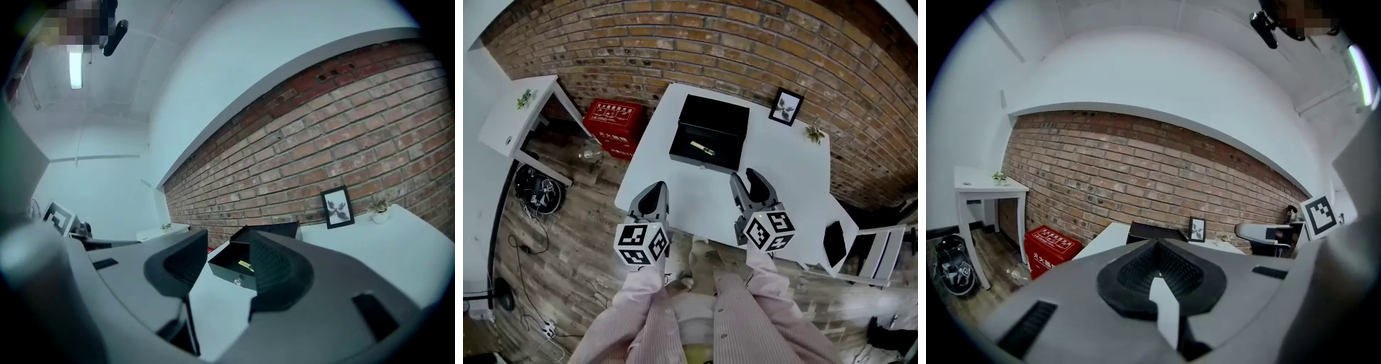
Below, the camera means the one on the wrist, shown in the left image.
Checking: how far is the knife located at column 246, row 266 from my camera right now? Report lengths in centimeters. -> Somewhere near 28.6 cm.
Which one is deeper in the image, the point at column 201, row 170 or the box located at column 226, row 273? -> My answer is the point at column 201, row 170.
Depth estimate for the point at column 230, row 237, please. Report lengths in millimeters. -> 390 mm, roughly.
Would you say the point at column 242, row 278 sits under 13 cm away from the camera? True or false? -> False.
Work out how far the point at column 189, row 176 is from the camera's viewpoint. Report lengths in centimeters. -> Maybe 108.0 cm.
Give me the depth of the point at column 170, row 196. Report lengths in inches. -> It's roughly 61.3 in from the lens.
